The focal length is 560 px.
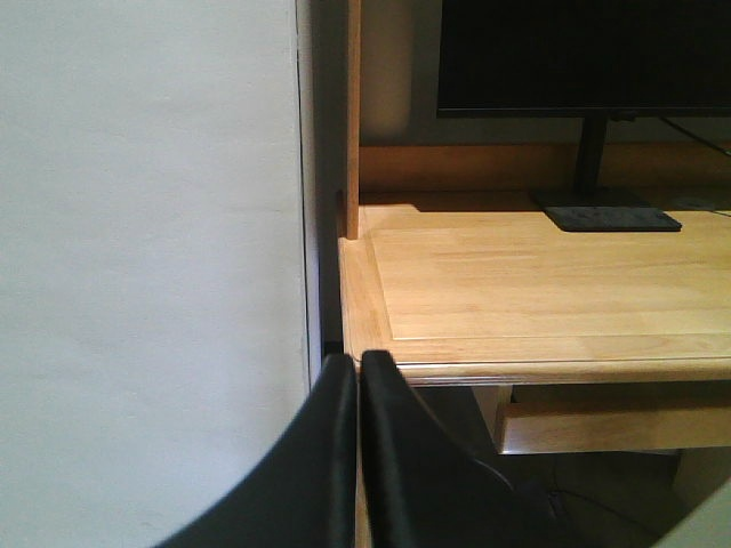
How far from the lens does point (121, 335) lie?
2.680 feet

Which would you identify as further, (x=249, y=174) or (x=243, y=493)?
(x=249, y=174)

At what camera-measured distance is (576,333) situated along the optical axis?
557 mm

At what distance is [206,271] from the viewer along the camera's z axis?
782 mm

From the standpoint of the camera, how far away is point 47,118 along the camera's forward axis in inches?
27.23

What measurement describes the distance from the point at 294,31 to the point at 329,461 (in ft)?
2.187

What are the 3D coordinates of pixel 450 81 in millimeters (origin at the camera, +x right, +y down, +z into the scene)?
(131, -229, 771)

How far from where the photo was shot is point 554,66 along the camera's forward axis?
0.776 meters

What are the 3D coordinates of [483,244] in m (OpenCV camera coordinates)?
(0.175, -0.007, 0.761)

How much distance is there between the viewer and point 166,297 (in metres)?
0.795

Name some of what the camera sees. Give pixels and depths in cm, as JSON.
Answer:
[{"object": "pale wall", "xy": [149, 285], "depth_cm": 78.7}]

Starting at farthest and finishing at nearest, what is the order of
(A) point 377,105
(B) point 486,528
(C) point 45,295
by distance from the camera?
(A) point 377,105 > (C) point 45,295 > (B) point 486,528

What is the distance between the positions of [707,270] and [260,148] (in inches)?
22.36

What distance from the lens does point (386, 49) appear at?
37.00 inches

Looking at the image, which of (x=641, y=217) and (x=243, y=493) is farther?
(x=641, y=217)

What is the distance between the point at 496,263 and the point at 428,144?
1.124 feet

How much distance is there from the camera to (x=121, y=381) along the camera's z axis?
84.4 cm
